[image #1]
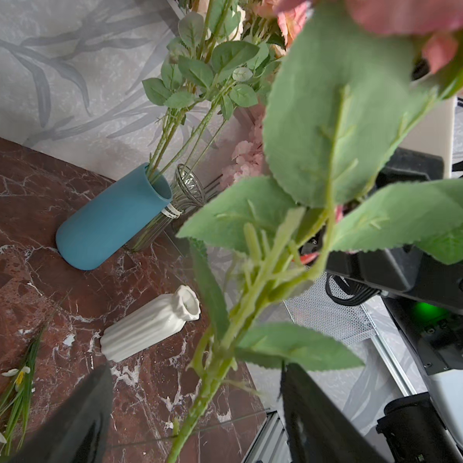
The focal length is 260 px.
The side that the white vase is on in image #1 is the left.
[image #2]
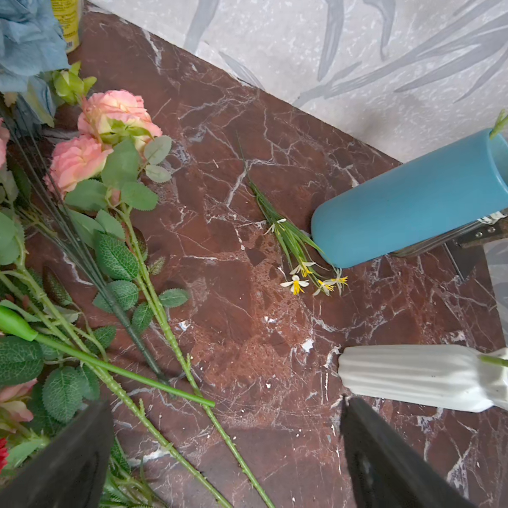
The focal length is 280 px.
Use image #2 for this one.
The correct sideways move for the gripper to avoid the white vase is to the left.
